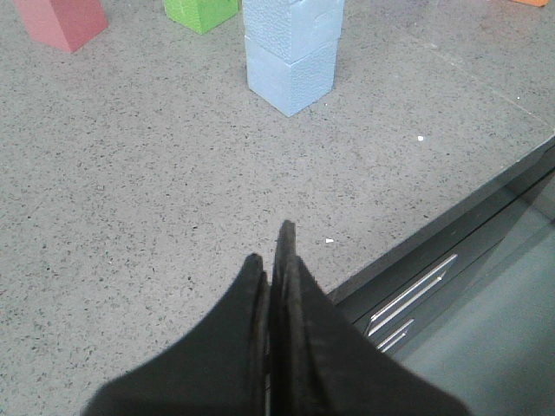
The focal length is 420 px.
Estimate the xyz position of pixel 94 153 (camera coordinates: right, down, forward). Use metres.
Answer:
(-0.159, -0.030, 0.372)

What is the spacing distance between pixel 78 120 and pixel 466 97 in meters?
0.370

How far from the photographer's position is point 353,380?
0.063 m

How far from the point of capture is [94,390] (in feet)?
0.838

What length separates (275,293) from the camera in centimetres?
11.3

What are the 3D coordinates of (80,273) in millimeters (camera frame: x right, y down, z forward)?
(-140, 60, 302)

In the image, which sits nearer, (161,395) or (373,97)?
(161,395)

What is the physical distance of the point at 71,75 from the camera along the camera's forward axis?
0.437 metres

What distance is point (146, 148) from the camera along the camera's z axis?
1.232 feet

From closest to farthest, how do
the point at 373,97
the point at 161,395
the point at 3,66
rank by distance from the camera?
the point at 161,395 < the point at 373,97 < the point at 3,66

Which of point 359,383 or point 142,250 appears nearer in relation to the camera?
point 359,383

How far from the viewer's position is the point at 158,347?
271 millimetres

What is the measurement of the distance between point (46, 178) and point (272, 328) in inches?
12.48

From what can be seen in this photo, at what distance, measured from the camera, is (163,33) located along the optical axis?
1.590 feet

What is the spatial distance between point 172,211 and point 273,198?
8.1 centimetres

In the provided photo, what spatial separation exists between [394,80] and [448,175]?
127mm

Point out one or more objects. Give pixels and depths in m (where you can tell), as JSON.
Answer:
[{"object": "green cube", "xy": [201, 13]}, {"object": "red cube", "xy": [61, 21], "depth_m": 0.435}]

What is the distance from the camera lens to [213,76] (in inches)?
17.16
